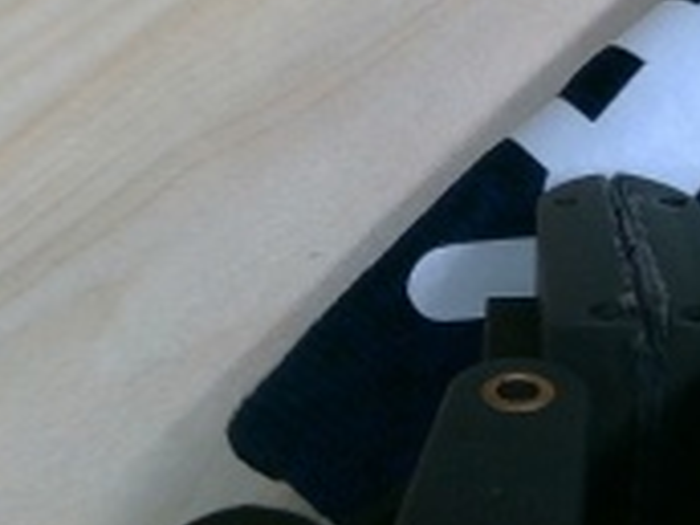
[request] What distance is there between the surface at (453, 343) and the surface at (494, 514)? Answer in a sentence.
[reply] Going straight from the surface at (453, 343) to the surface at (494, 514) covers 5.2 cm.
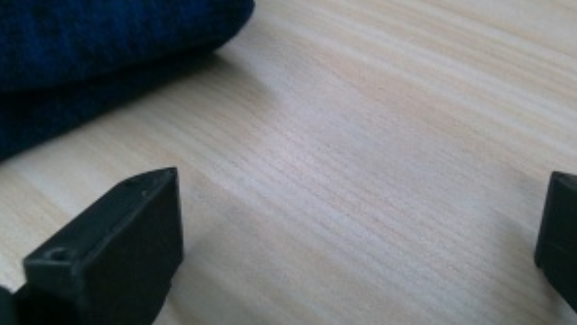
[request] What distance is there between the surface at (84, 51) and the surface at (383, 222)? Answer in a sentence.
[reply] Going straight from the surface at (84, 51) to the surface at (383, 222) covers 9.2 cm.
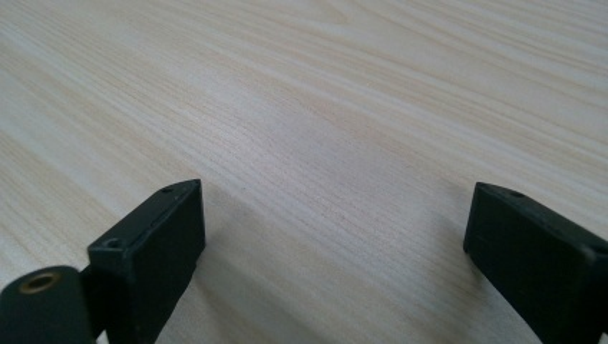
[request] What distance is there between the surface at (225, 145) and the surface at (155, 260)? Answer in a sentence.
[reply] Going straight from the surface at (225, 145) to the surface at (155, 260) covers 6.6 cm.
